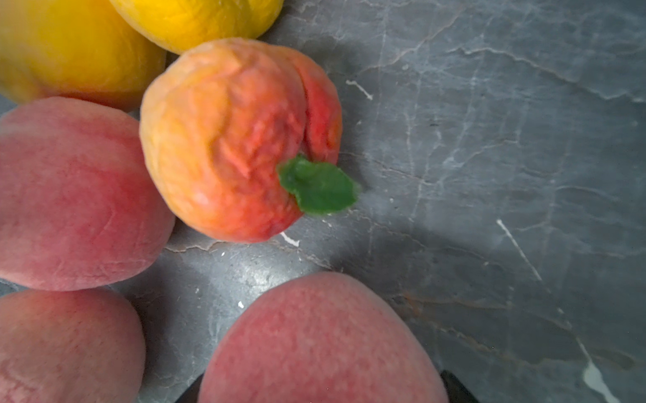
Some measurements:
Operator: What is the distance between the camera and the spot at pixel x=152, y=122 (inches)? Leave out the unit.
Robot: 3.1
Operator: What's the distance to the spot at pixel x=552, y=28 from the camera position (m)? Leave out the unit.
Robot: 0.103
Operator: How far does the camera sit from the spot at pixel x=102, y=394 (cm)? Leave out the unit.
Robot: 12.3
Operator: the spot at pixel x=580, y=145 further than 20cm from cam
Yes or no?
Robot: No.
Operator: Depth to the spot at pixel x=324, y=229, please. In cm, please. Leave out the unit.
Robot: 13.0
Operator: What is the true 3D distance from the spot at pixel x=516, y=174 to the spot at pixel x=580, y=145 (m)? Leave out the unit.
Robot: 0.022
